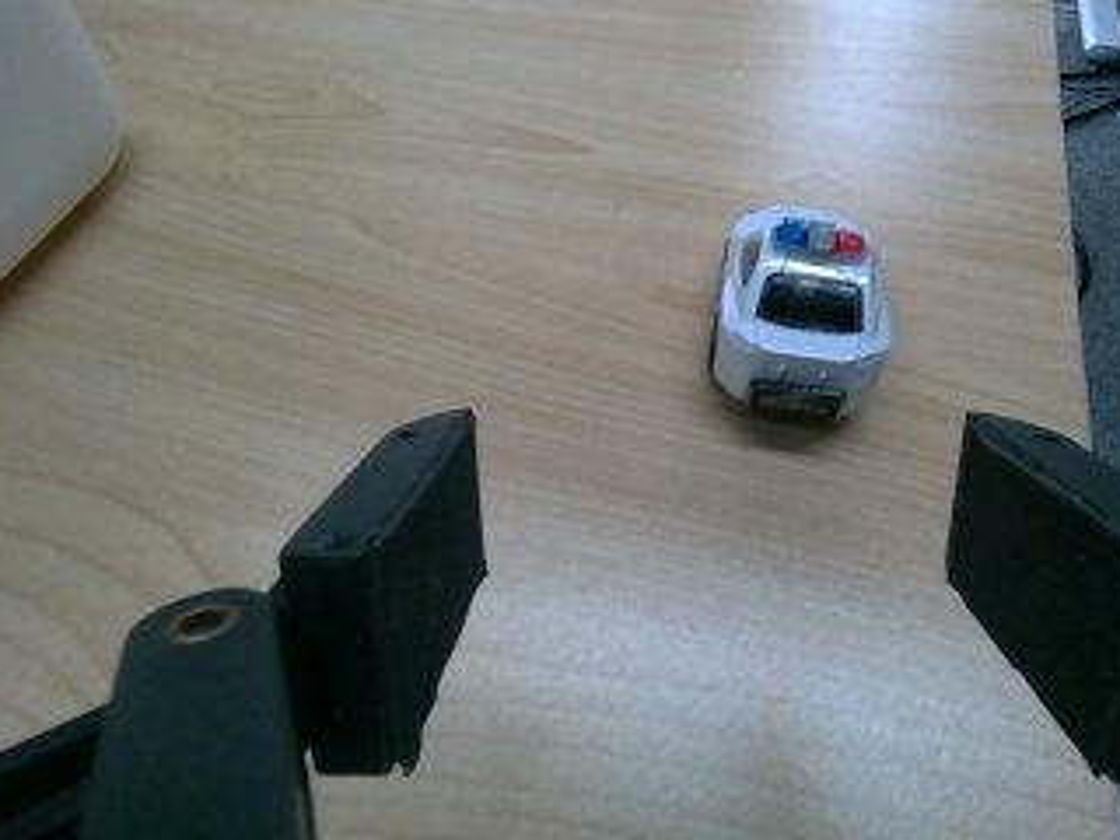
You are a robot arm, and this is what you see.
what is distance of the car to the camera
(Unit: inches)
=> 6.8
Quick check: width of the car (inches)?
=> 1.5
